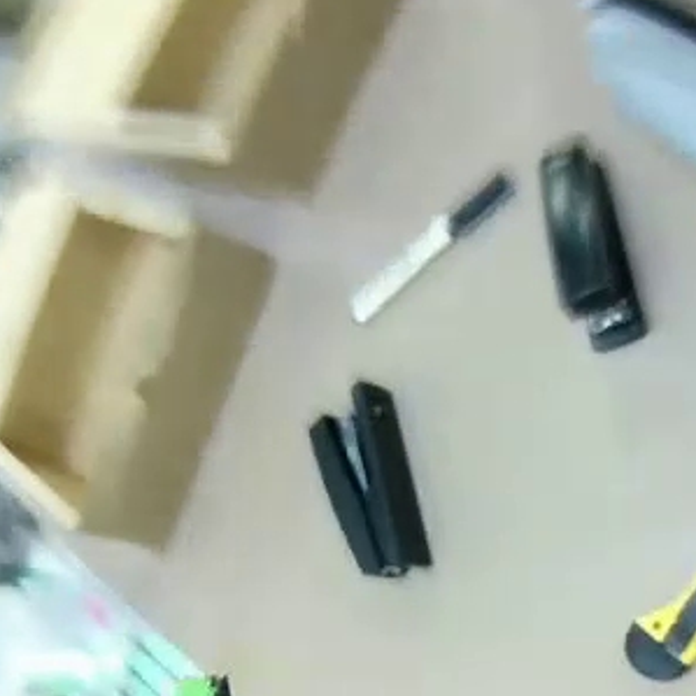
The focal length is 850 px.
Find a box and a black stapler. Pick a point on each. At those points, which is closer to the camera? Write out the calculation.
Box: at (87, 361), depth ~ 73.1 cm
Black stapler: at (357, 445), depth ~ 52.9 cm
Compare the depths: 52.9 < 73.1
Answer: black stapler
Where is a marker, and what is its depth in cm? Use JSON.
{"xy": [492, 199], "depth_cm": 52.1}
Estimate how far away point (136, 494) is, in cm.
60.5
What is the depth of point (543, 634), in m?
0.457
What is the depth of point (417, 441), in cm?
53.0
